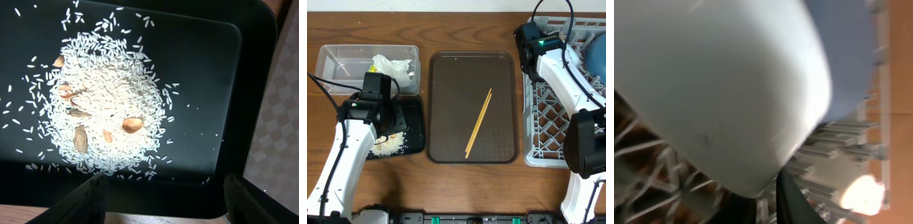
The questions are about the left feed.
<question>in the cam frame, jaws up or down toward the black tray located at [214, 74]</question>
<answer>Go up.</answer>
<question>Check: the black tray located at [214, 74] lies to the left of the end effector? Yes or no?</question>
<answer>No</answer>
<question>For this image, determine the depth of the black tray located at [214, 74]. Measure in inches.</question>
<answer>Approximately 7.6 in.</answer>
